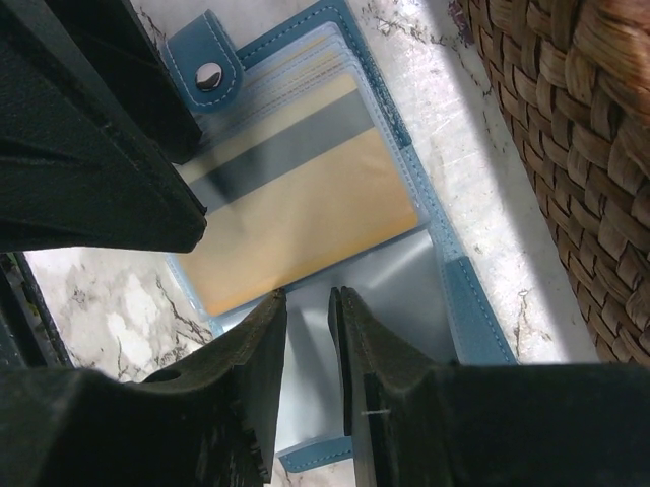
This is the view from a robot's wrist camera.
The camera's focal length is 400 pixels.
In the real scene, point (462, 198) and the card seen at (296, 217) are separated by 59 millimeters, point to point.
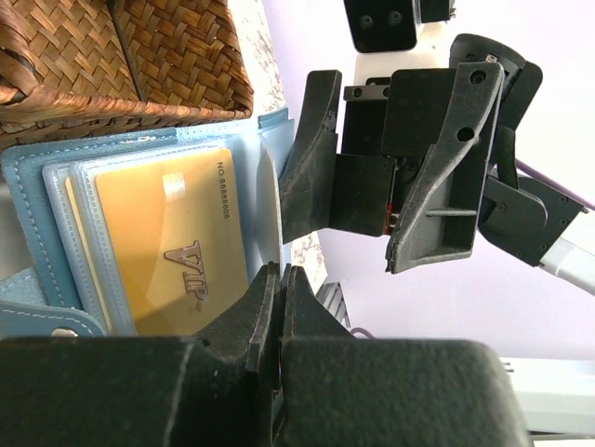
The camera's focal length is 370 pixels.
In the real scene, the gold credit card seen at (177, 242) and the teal-blue card holder seen at (37, 214) are separated by 46 millimeters, point to point.
